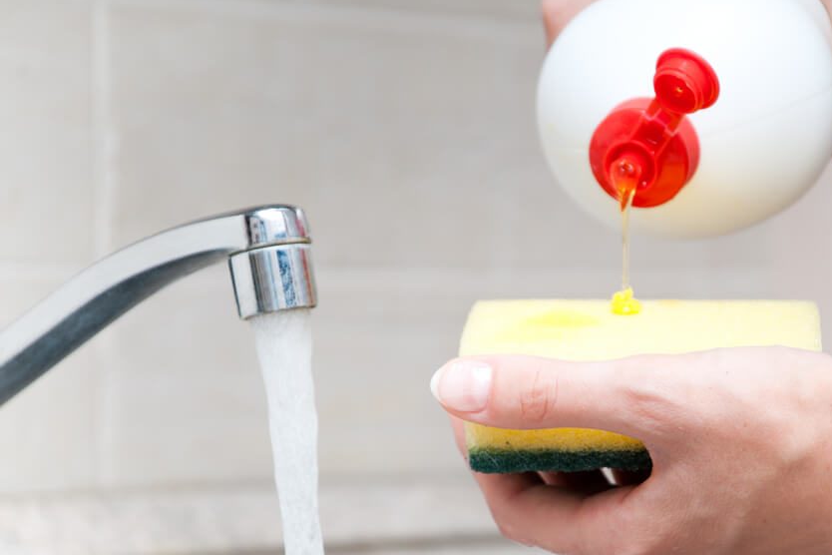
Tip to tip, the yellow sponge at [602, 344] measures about 9 centimetres.
